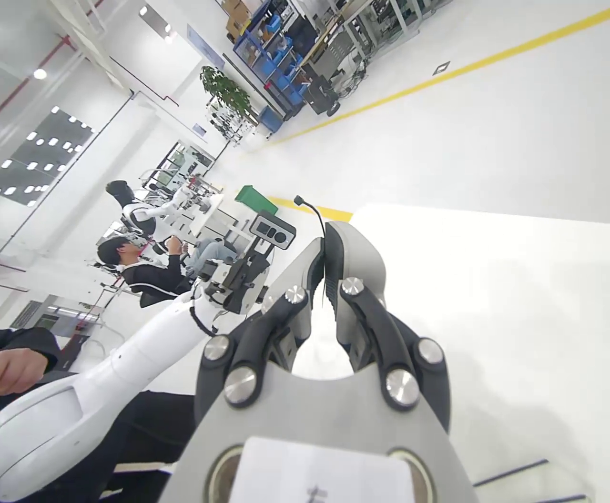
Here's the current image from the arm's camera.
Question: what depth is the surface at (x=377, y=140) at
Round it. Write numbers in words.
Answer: Two hundred six centimetres

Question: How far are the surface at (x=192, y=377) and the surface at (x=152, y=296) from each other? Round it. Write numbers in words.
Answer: Ninety centimetres

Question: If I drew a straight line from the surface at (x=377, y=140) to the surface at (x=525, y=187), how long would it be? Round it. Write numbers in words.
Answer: One hundred thirty-four centimetres

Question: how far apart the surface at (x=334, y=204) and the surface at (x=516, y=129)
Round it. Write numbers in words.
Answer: One hundred twenty-nine centimetres

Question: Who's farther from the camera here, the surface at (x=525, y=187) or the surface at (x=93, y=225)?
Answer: The surface at (x=93, y=225)

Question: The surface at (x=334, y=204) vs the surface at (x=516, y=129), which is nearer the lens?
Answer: The surface at (x=516, y=129)

